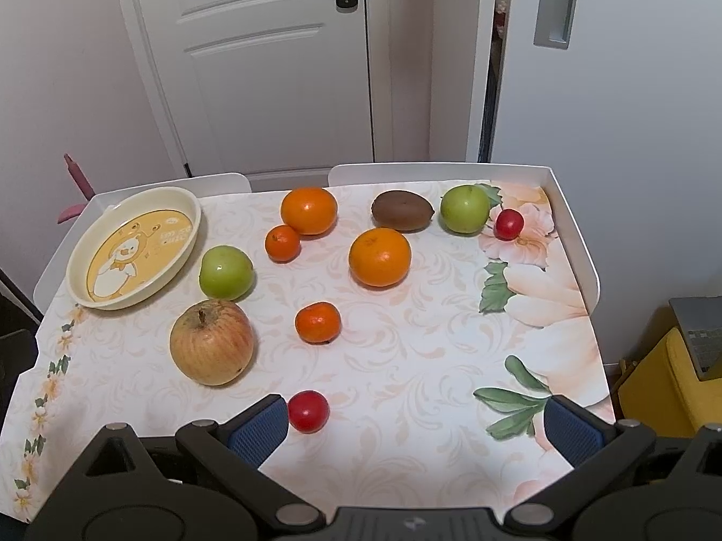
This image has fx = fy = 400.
Query: If this photo were rotated 90 degrees clockwise, would the red fruit near 510,222 be above or below the large orange near 379,256?
Result: below
Query: If a gripper meant to grasp the rightmost of the large orange near 379,256 or the red fruit near 510,222 in the image slipped onto the other one, which did it end up grasping?
Result: the large orange
